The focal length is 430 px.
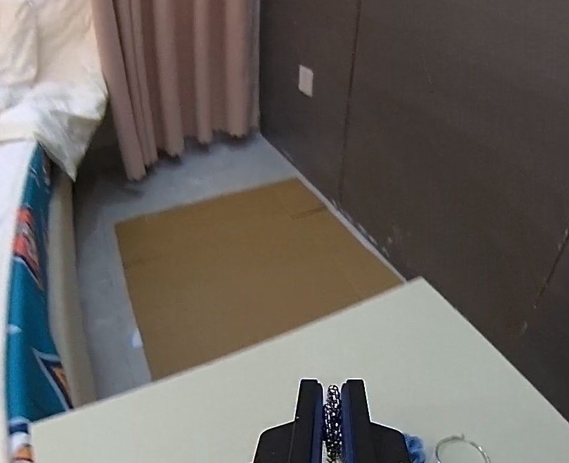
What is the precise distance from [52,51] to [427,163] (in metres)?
1.319

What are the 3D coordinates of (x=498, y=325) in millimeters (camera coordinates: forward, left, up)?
(829, -467, -198)

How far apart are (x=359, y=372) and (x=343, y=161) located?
100.5cm

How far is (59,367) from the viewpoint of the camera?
484mm

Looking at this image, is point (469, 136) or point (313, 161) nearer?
point (469, 136)

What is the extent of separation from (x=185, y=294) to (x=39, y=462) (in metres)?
0.826

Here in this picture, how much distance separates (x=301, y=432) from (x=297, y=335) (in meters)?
0.323

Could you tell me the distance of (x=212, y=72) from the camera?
1593 millimetres

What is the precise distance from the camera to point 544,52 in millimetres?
584

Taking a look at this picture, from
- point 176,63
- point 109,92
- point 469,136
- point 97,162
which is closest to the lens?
point 469,136

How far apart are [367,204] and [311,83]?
0.472m

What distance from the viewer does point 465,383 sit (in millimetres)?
352

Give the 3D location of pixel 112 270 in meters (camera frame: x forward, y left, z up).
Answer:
(1.189, 0.513, -0.105)

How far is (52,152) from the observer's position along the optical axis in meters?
0.944

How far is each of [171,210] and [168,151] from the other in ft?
1.146

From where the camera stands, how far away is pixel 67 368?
23.03 inches

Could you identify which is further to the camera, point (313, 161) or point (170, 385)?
point (313, 161)

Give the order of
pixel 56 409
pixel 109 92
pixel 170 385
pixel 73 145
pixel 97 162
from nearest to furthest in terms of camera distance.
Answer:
pixel 170 385 < pixel 56 409 < pixel 73 145 < pixel 109 92 < pixel 97 162

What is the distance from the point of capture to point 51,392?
1.435ft

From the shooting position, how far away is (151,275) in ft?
3.824

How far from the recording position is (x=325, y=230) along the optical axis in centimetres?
133.3

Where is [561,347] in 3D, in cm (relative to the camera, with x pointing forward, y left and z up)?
(67.0, -53.1, -21.2)

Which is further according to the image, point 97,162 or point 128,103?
point 97,162
